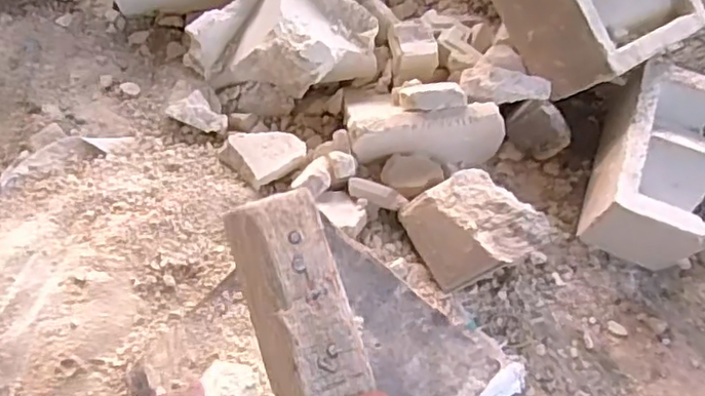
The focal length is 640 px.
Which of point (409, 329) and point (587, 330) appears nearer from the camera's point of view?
point (409, 329)

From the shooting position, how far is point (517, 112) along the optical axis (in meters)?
0.75

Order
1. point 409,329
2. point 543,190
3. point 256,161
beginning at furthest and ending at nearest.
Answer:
point 543,190 → point 256,161 → point 409,329

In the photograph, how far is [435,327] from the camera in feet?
2.01

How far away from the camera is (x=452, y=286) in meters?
0.68

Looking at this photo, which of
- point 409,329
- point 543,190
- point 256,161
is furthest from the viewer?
point 543,190

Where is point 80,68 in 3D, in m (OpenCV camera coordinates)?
(-0.348, -0.166, 0.787)

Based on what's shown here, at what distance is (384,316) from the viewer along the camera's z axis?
611 millimetres

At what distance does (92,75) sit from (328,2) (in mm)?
311

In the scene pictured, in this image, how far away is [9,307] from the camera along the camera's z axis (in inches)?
22.37

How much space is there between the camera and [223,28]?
0.74m

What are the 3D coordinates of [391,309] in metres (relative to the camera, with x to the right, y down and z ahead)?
(0.036, 0.105, 0.616)

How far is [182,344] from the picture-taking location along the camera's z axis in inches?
23.01

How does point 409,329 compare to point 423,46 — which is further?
point 423,46

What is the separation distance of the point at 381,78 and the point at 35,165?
420 mm

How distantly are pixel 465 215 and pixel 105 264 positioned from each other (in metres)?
0.36

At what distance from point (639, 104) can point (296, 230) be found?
474mm

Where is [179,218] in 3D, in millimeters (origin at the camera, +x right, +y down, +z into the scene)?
(-179, 21, 649)

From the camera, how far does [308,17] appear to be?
74.0 cm

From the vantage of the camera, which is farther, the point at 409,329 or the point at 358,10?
the point at 358,10

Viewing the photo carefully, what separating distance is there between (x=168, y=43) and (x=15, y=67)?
0.20 metres

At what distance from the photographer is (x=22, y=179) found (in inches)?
26.82

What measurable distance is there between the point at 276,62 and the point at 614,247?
1.409ft
